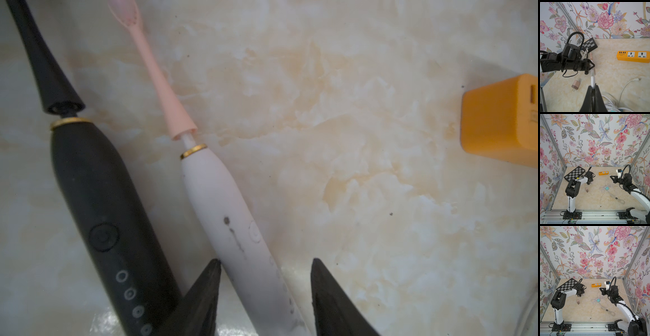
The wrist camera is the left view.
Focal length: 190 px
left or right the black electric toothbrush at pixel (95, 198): left
